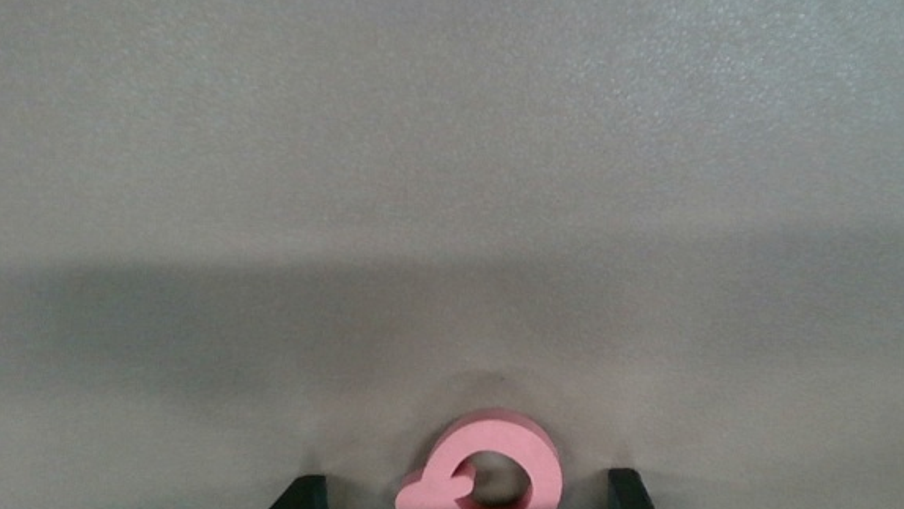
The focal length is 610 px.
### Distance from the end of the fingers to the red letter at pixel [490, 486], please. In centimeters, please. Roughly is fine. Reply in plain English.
Straight-line range from the fingertips to the red letter at pixel [490, 486]: 2 centimeters.

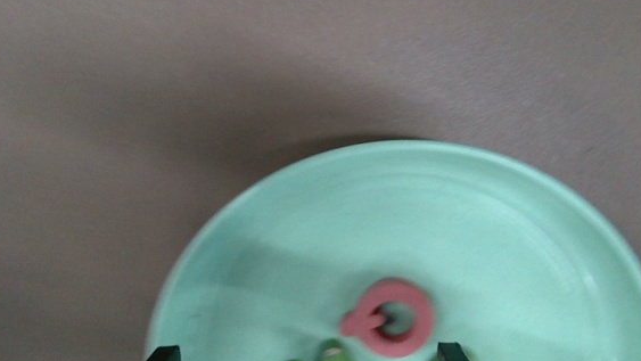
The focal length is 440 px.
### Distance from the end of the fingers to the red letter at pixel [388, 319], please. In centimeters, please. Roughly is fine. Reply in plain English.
Straight-line range from the fingertips to the red letter at pixel [388, 319]: 4 centimeters.

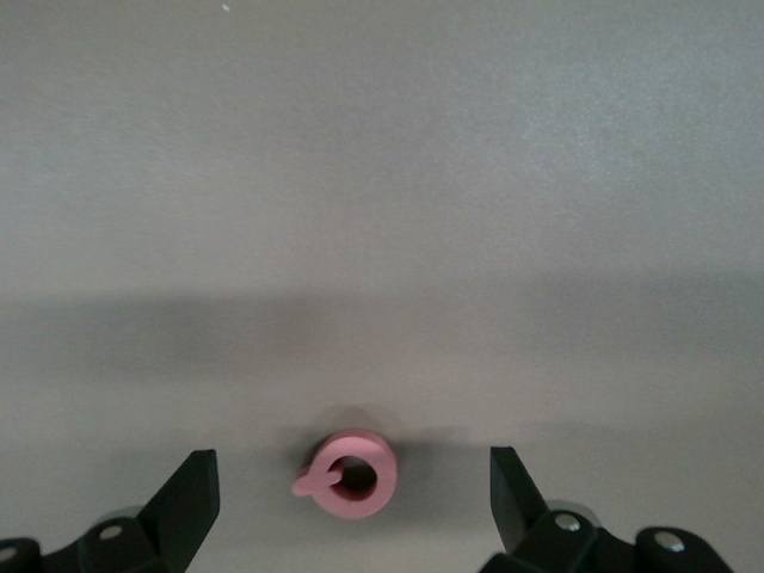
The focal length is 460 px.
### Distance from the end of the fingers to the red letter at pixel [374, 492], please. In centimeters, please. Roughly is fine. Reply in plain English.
Straight-line range from the fingertips to the red letter at pixel [374, 492]: 2 centimeters.

